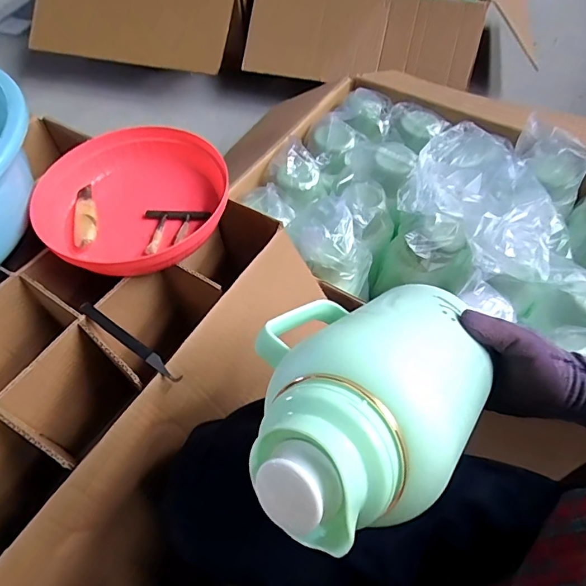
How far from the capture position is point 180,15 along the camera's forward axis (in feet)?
4.392

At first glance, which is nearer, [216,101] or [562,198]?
[562,198]

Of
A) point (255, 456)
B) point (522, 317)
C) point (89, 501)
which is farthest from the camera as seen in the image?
point (522, 317)

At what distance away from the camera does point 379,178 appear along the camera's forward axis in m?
0.830

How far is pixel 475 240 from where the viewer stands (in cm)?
63.4

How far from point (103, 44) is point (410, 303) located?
150.6 cm

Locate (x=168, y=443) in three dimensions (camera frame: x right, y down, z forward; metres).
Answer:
(-0.123, 0.148, 0.440)

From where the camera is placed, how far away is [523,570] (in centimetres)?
29.9

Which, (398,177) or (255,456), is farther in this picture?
(398,177)

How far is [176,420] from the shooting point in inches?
17.65

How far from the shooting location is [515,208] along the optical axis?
2.222 feet

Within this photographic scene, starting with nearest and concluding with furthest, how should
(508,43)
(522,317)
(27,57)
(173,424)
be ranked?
(173,424) → (522,317) → (27,57) → (508,43)

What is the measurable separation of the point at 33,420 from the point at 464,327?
17.35 inches

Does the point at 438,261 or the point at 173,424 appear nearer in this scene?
the point at 173,424

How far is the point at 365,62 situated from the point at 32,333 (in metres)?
1.193

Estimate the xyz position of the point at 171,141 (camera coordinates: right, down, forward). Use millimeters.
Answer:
(-162, -202, 595)

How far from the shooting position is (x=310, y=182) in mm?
816

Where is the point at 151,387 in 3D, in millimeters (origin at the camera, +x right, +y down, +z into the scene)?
(-137, 92, 432)

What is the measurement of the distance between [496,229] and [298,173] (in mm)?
356

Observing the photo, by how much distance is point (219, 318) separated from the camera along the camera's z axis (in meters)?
0.486

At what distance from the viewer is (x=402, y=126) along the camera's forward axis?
0.919 m

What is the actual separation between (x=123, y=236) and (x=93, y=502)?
0.297 metres

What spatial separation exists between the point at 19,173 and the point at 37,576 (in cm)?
41.0
